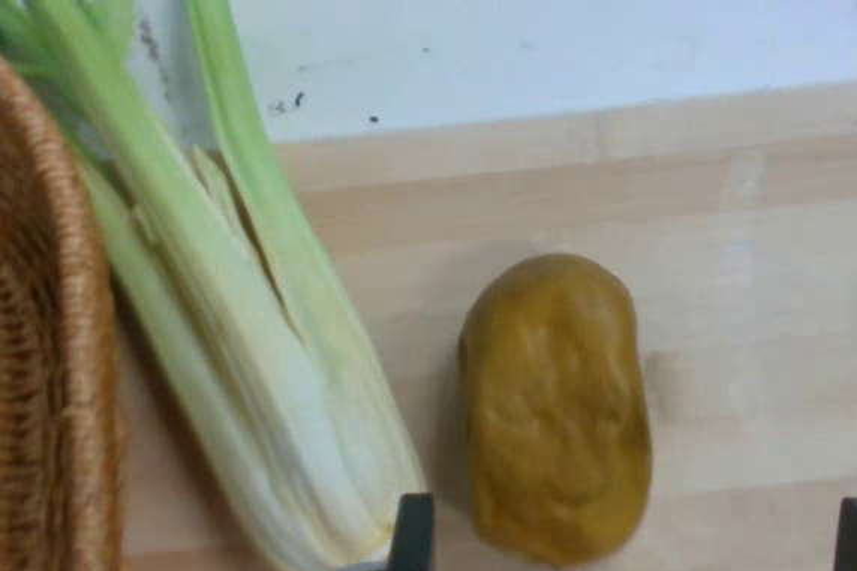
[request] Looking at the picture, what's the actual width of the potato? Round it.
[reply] ~5 cm
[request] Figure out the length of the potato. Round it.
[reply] ~9 cm
